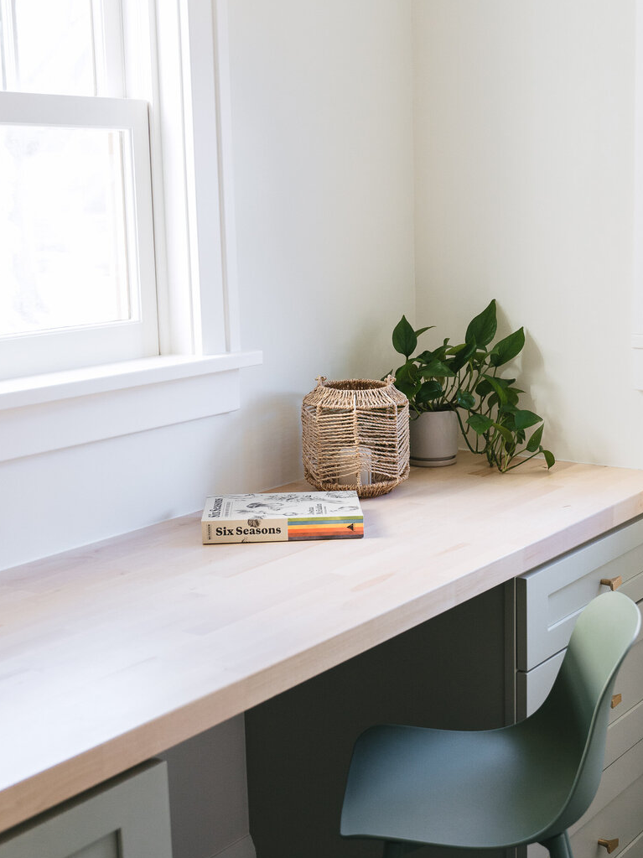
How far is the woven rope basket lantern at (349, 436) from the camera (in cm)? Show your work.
Endpoints: (361, 379), (362, 498)
Actual size ~ 23.2 cm
Size in the image = sqrt((362 - 361)**2 + (498 - 379)**2) = 119 px
Focal length ~ 1250 px
Depth = focal length * actual size / size in the image = 1250 * 23.2 / 119 = 243.7 cm
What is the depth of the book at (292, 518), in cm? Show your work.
Endpoints: (202, 521), (362, 512)
Actual size ~ 27.8 cm
Size in the image = sqrt((362 - 202)**2 + (521 - 512)**2) = 160 px
Depth = focal length * actual size / size in the image = 1250 * 27.8 / 160 = 217.2 cm
